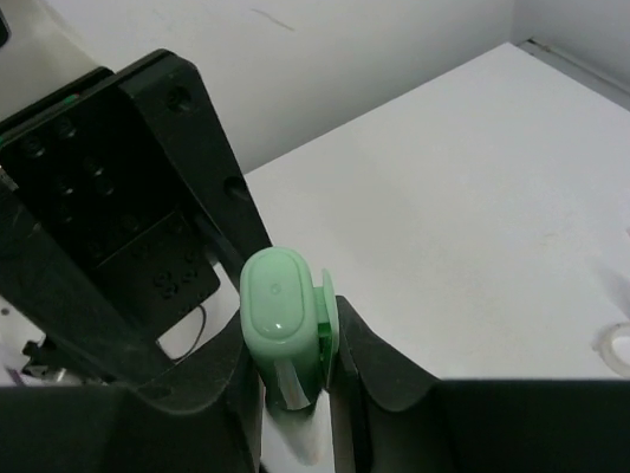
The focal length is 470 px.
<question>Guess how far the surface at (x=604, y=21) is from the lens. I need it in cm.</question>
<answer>about 69.1 centimetres</answer>
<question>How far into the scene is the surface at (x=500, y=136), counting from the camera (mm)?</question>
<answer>about 655 millimetres</answer>
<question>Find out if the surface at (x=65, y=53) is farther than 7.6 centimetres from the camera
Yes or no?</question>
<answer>yes</answer>
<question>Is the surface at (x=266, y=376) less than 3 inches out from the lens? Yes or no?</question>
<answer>no</answer>
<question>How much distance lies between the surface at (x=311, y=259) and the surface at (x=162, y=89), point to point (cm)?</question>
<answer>about 47.8 centimetres</answer>
